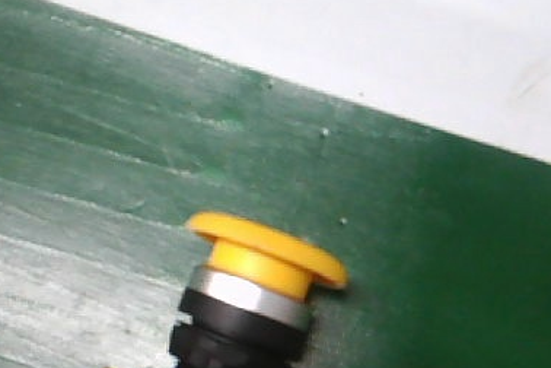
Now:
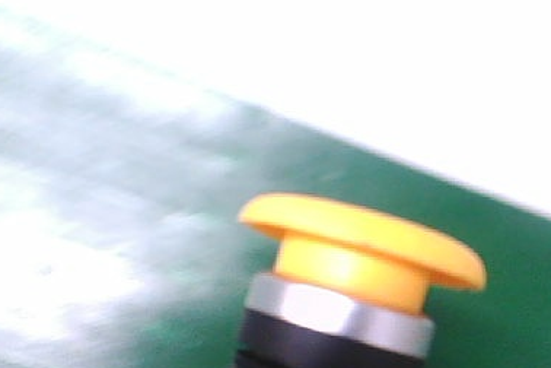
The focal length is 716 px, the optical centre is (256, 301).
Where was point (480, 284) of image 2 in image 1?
moved
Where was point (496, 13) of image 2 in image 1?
out of view
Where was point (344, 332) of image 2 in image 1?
moved
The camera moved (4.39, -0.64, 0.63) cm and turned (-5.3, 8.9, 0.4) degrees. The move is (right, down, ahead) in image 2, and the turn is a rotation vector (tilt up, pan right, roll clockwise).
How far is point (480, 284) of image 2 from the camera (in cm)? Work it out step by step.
In image 1: it moved, so can't triangulate
Depth ~ 10.9 cm
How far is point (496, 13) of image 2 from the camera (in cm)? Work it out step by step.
In image 1: out of view, so can't triangulate
Depth ~ 26.6 cm
